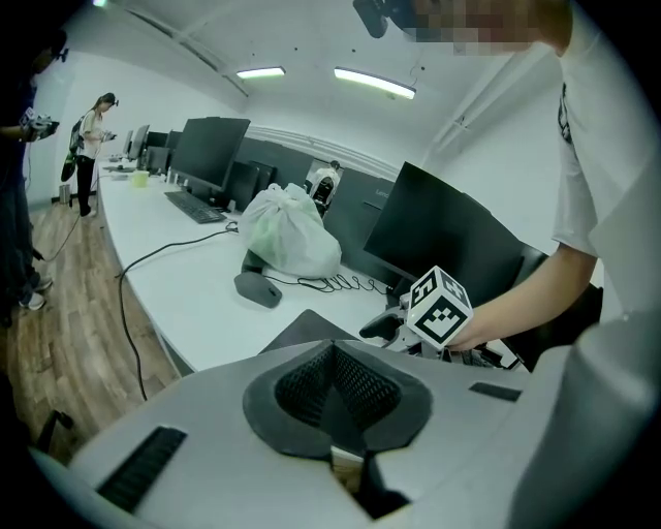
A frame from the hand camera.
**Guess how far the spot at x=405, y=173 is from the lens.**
about 402 mm

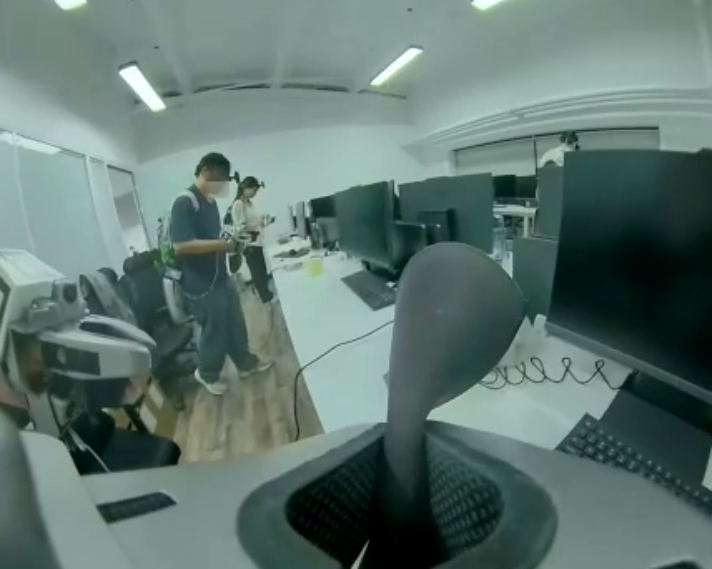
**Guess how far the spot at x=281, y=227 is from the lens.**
about 4317 mm

